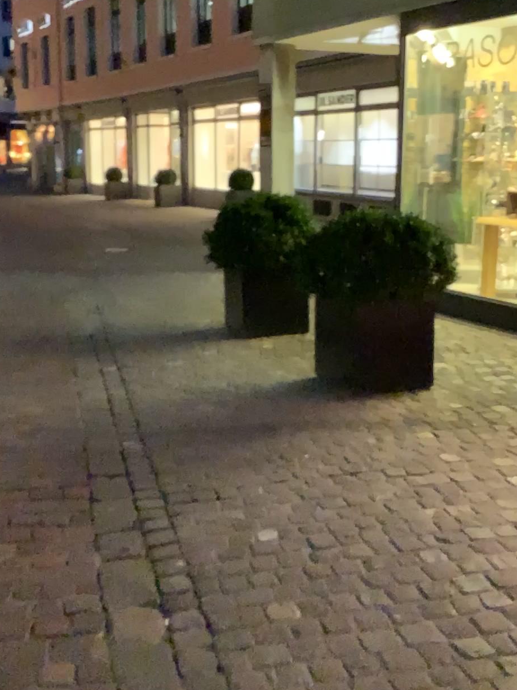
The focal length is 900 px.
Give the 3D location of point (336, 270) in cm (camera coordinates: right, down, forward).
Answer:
(41, -39, 470)

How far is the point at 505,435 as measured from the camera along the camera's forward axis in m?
4.02

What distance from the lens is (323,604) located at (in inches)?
103

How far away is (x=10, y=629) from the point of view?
244 cm

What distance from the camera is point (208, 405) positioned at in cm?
463

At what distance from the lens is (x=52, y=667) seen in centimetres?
228

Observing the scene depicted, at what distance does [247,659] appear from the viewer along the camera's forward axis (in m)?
2.34

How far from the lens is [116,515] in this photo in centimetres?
324

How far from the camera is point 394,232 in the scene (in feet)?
15.0

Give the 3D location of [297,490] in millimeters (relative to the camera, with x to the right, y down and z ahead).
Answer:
(151, 553, 3479)

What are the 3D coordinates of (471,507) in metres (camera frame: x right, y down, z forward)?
(0.76, 0.58, 3.25)

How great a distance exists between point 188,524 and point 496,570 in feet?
3.45

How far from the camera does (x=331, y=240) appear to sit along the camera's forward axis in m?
4.67
